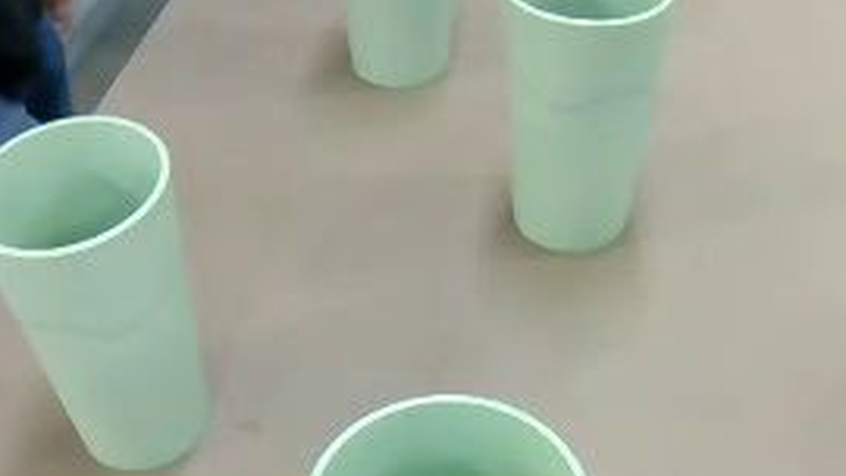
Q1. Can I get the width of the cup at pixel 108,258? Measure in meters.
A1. 0.076 meters

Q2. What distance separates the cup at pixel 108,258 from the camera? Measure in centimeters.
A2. 43.9 centimeters

